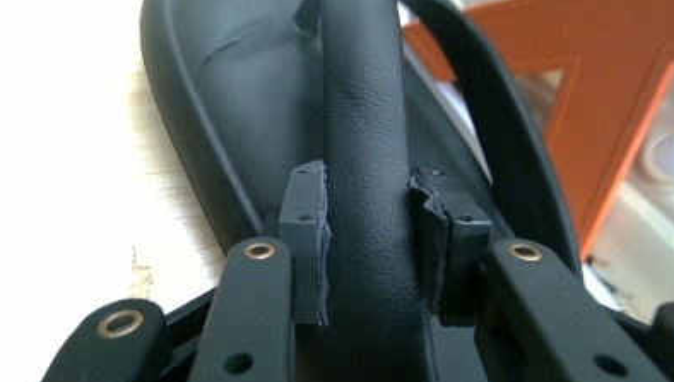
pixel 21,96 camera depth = 12.7 cm.
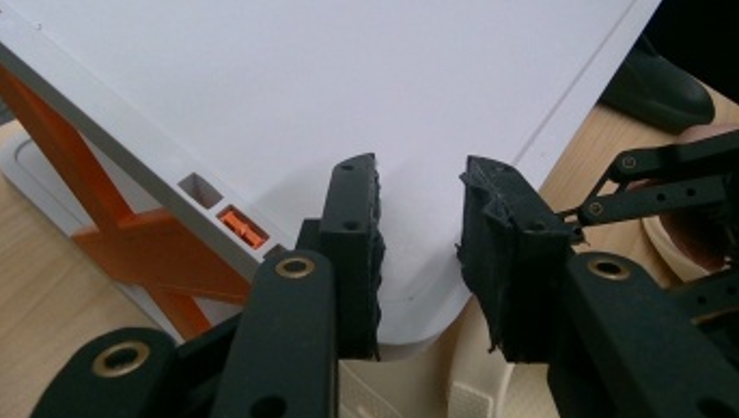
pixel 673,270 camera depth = 33.6 cm.
